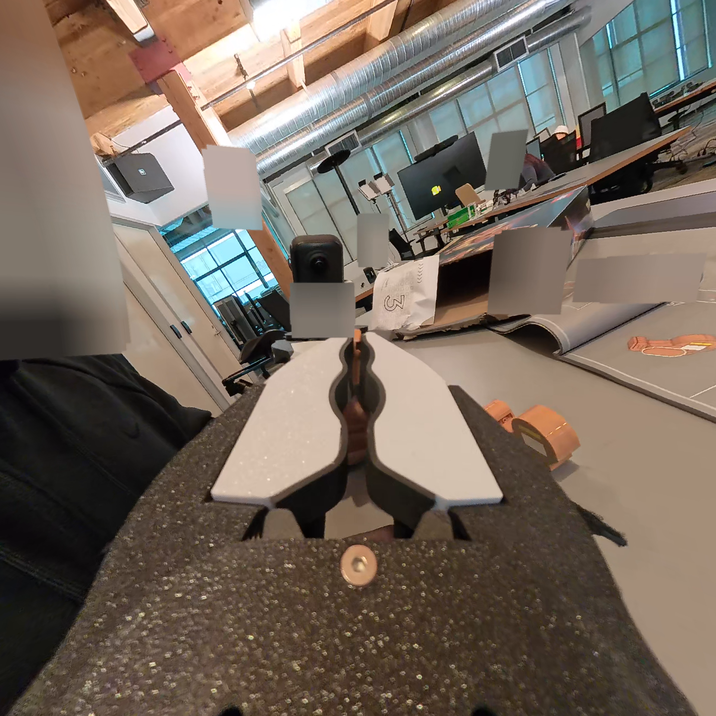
> Which object has the greater depth, the point at (314, 3) or the point at (228, 423)?
A) the point at (314, 3) B) the point at (228, 423)
A)
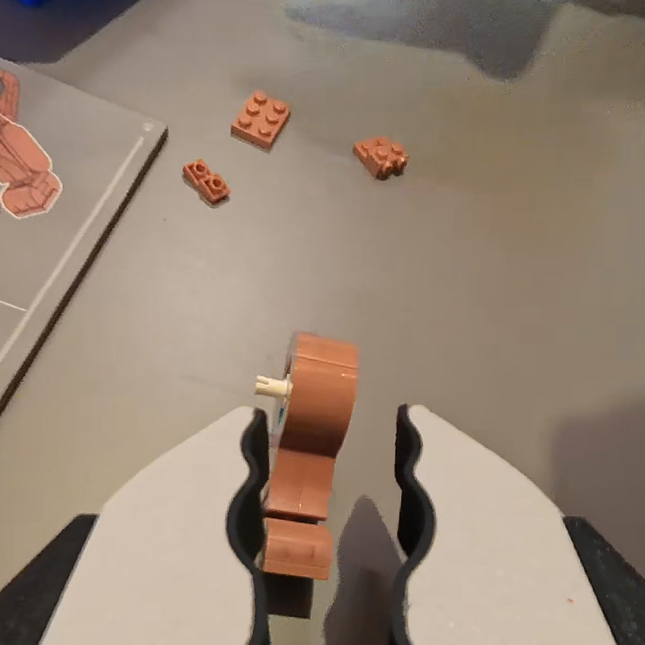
> Which object has the greater depth, the point at (492, 444) or the point at (489, 93)?
A) the point at (492, 444) B) the point at (489, 93)
B)
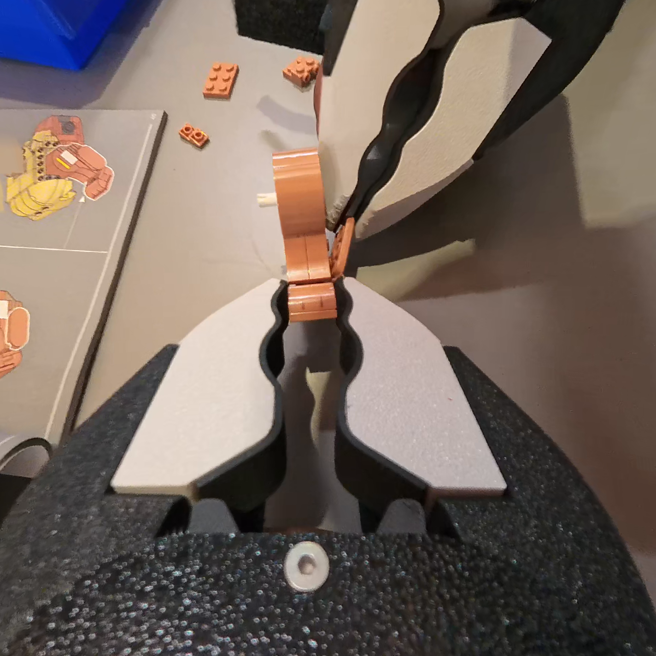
> Which object has the greater depth, the point at (323, 219) or the point at (466, 621)?
A) the point at (466, 621) B) the point at (323, 219)
B)
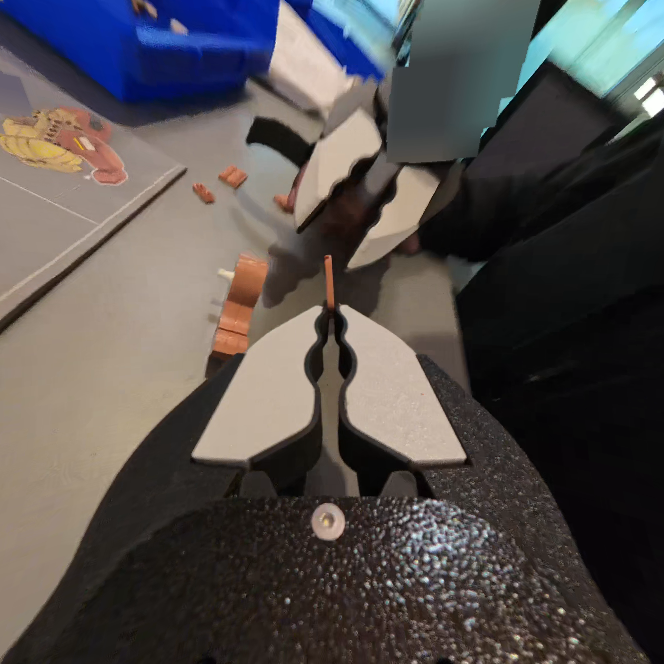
> Which object has the greater depth, the point at (172, 267) or the point at (591, 5)?
A) the point at (591, 5) B) the point at (172, 267)
A)
